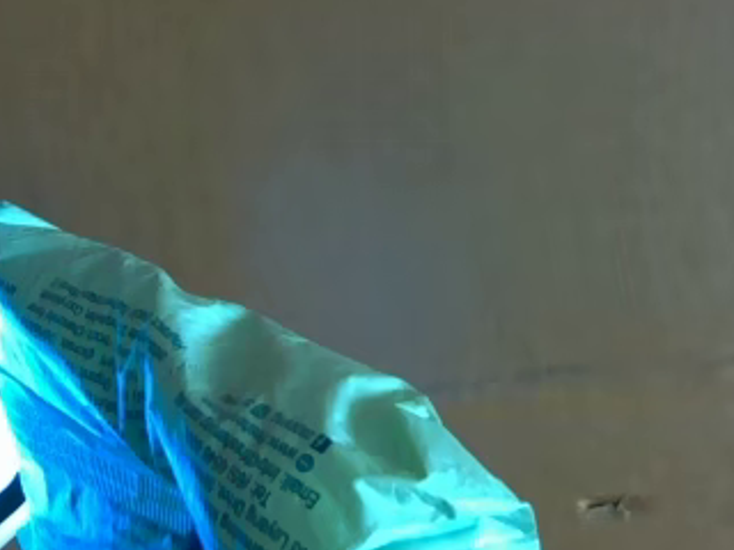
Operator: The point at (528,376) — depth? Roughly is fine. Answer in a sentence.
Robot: Its depth is about 23 cm.
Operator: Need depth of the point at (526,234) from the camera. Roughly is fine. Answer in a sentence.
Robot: It's about 22 cm away.
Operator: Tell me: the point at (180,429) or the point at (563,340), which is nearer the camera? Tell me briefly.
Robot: the point at (180,429)
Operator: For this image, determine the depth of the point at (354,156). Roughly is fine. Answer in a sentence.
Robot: The depth is 22 cm.
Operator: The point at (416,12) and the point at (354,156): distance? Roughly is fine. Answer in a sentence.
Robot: It comes to 4 cm.
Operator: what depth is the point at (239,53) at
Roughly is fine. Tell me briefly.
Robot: Approximately 22 cm.
